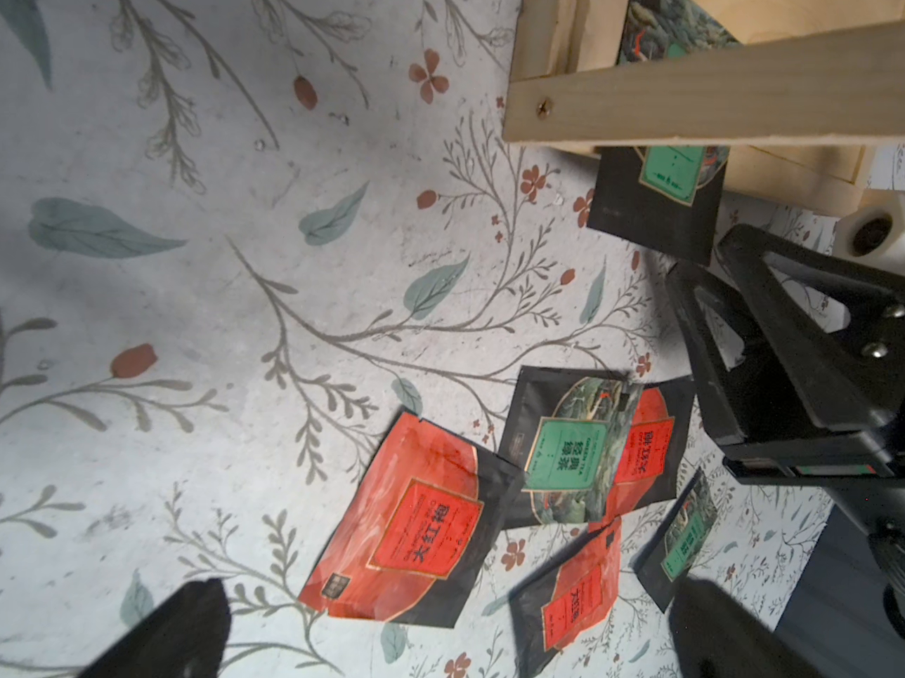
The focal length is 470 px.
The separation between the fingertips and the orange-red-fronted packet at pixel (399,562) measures 0.112 metres.
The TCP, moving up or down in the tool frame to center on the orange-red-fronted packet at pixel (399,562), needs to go 0.082 metres down.
